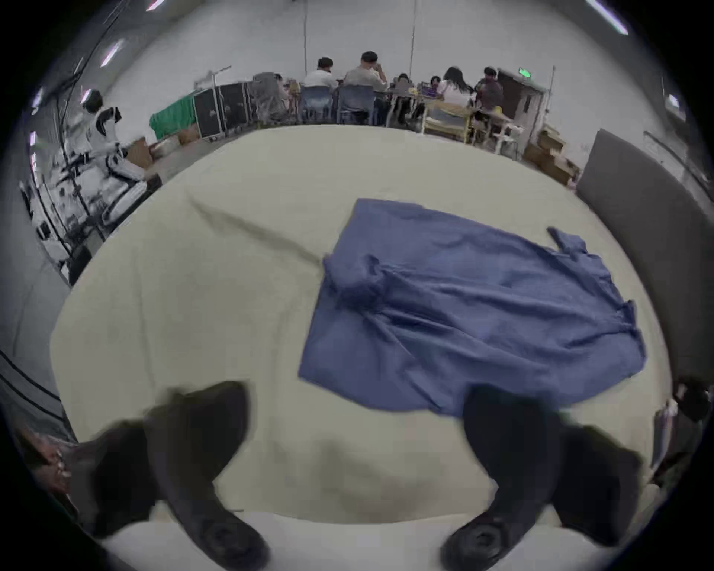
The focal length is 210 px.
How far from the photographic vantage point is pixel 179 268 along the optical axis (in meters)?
0.254

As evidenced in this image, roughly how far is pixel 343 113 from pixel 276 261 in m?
3.158

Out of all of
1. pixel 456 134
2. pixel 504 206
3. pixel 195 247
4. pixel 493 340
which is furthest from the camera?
pixel 456 134

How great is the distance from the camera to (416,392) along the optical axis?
176mm

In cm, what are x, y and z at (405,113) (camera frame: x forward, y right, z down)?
(304.5, 91.3, -324.9)

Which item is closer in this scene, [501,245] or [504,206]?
[501,245]

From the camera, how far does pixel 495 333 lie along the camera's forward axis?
7.92 inches

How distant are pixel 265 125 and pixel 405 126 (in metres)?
2.565

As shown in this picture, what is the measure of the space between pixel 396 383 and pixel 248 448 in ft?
0.487

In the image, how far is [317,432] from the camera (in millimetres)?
147

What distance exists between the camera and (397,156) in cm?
54.8

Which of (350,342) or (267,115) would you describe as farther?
(267,115)

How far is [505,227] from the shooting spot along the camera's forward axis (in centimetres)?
33.6

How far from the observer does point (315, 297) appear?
0.750ft

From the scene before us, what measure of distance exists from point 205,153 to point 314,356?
4.474 metres

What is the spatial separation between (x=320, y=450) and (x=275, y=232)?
0.287 metres

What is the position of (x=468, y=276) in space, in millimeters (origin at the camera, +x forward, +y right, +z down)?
(246, 142, -13)

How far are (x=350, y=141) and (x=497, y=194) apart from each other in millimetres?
533

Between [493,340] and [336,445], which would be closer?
[336,445]

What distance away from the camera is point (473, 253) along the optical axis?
0.897 feet

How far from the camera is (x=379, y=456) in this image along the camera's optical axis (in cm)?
14.0

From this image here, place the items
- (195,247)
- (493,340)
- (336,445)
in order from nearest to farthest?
1. (336,445)
2. (493,340)
3. (195,247)

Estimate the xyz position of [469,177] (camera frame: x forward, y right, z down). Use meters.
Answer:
(0.488, 0.312, -0.304)
